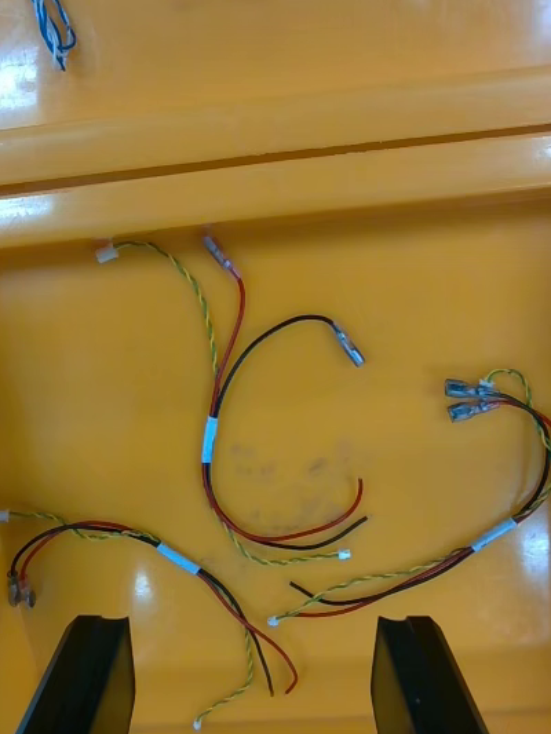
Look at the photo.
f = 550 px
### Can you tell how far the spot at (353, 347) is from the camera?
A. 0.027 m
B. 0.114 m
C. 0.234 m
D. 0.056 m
C

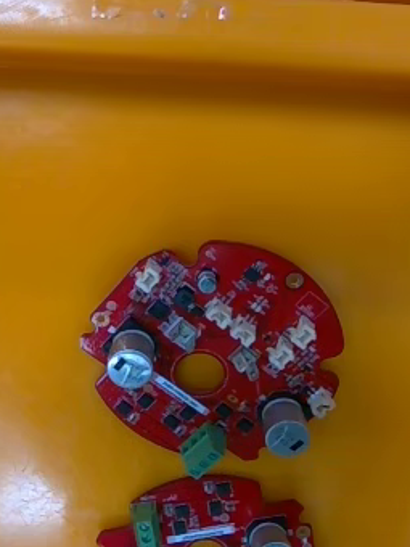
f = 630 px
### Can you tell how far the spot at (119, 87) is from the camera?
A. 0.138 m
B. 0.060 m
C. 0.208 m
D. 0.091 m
C

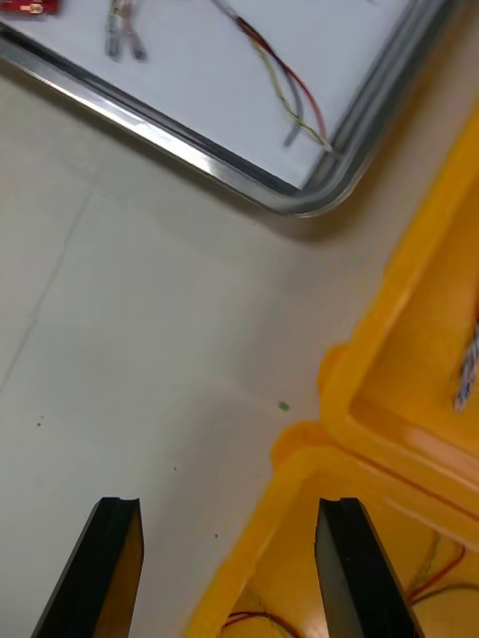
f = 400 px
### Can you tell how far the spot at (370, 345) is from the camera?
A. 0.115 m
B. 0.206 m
B

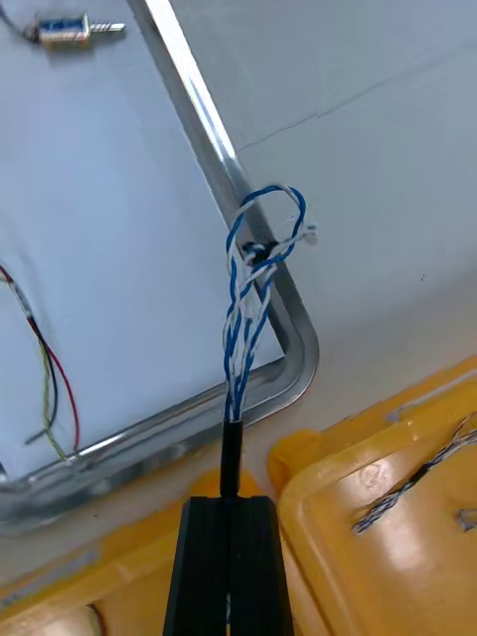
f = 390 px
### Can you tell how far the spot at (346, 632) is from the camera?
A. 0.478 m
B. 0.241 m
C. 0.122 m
B

